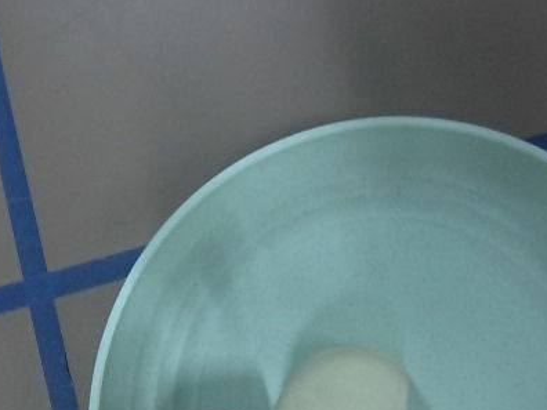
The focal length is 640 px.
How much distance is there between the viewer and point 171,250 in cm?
21.4

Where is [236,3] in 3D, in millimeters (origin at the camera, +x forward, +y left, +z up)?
(244, 14, 77)

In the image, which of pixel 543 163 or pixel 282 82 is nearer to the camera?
pixel 543 163

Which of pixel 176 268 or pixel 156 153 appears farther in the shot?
pixel 156 153

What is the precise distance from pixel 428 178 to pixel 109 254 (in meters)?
0.119

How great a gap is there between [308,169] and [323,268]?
0.036 metres

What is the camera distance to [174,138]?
24.1 centimetres

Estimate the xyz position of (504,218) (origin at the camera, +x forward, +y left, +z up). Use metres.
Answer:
(0.220, -0.080, -0.005)

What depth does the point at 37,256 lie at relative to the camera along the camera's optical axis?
241 mm

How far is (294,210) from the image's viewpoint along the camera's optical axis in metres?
0.226

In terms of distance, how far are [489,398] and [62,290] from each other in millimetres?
158

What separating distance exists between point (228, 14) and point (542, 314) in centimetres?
15.7

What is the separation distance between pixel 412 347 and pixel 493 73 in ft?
0.338

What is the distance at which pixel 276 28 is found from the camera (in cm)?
24.2

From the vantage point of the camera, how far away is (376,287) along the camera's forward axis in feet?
0.738

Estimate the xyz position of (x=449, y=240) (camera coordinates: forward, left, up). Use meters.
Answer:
(0.224, -0.062, -0.013)

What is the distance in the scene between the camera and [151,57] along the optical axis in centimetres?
24.5

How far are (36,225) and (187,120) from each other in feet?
0.228

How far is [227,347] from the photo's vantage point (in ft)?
0.742

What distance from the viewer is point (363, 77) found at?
0.237 meters
